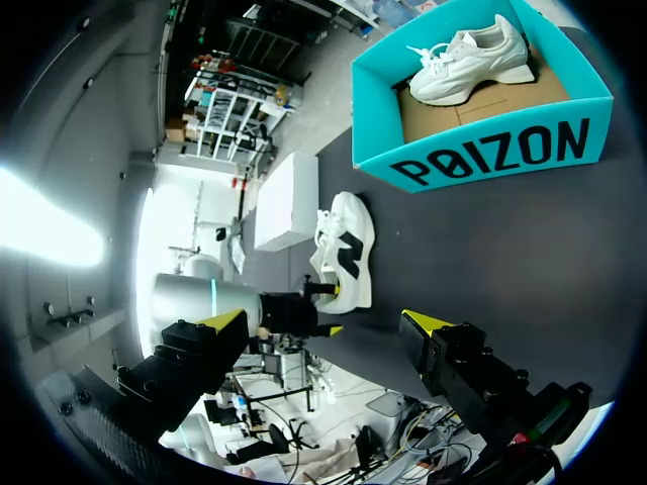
Is it the case that the spot at pixel (346, 343) is closer to the camera than the spot at pixel (483, 97)?
No.

Which is the far one, the spot at pixel (371, 303) or the spot at pixel (233, 232)?
spot at pixel (233, 232)

camera to the spot at pixel (489, 211) distance pls
[centimetres] Just the number.
26.7

What distance is the spot at pixel (376, 175) from the camera at? [centimetres] Just the number.
33.2

